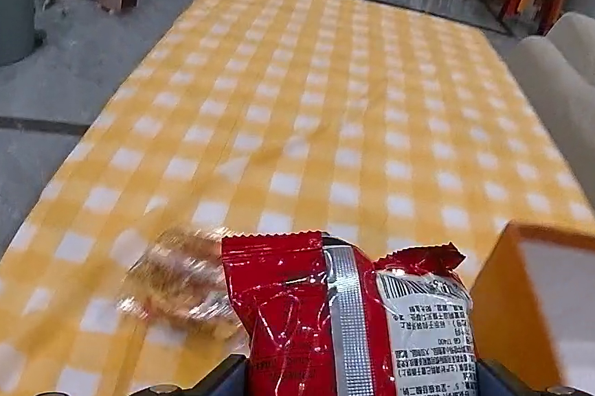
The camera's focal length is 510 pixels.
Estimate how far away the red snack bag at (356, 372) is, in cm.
13.0
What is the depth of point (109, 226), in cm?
37.7
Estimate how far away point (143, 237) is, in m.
0.366
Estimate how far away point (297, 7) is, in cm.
86.1
